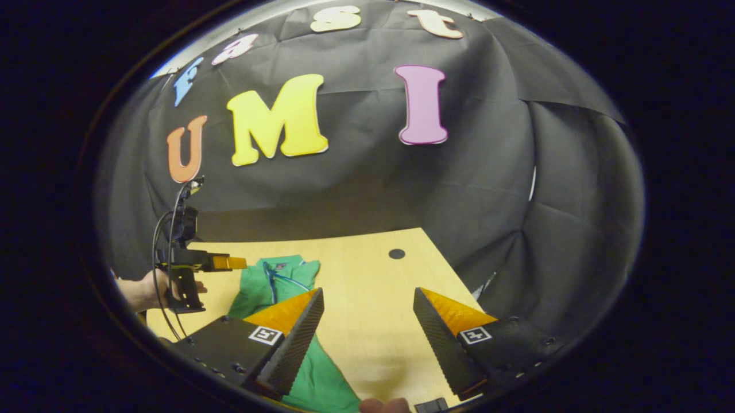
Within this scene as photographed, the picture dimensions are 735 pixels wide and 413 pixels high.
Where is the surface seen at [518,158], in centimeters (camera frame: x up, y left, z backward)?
(21.8, -53.1, -46.3)

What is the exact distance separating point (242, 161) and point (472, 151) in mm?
768

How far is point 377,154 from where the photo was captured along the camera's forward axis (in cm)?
51.4

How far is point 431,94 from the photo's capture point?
1.317ft

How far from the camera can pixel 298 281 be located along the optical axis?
457 millimetres

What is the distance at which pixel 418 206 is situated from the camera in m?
0.658

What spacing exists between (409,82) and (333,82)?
221 millimetres

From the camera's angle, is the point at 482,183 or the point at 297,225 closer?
the point at 482,183

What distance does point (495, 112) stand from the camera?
1.394ft

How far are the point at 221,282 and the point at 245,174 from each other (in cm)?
42.4

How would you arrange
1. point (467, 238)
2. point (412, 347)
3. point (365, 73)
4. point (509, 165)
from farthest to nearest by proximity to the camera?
point (467, 238), point (509, 165), point (365, 73), point (412, 347)

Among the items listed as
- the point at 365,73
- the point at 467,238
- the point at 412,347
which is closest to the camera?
the point at 412,347

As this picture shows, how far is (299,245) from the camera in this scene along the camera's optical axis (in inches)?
25.47

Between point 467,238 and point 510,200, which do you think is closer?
point 510,200

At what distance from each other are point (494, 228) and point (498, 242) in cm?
8.9

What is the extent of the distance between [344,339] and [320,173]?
506mm

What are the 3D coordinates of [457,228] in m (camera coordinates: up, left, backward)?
(-0.072, -0.334, -0.642)

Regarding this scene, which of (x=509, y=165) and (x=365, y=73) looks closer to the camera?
(x=365, y=73)

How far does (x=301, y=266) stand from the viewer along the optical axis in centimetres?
52.1

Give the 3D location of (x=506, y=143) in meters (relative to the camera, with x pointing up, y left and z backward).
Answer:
(0.269, -0.474, -0.462)

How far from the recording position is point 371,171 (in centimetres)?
54.5

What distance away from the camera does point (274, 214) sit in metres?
0.587

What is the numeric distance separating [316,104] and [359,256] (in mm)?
557
